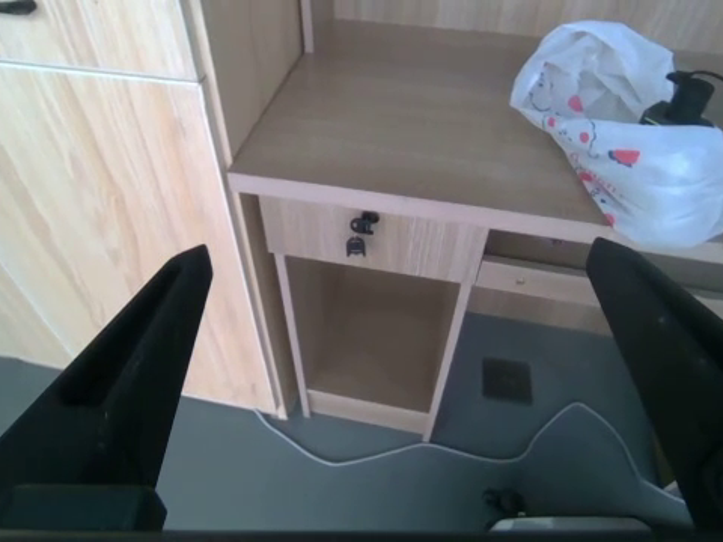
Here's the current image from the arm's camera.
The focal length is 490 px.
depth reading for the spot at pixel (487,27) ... 82 cm.
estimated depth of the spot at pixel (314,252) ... 66 cm.
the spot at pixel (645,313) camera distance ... 11 cm.
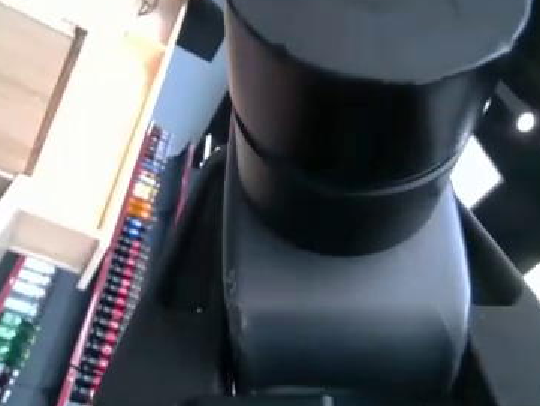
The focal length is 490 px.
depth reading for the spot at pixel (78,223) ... 101 cm.
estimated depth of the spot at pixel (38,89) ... 80 cm.
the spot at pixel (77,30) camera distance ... 75 cm.
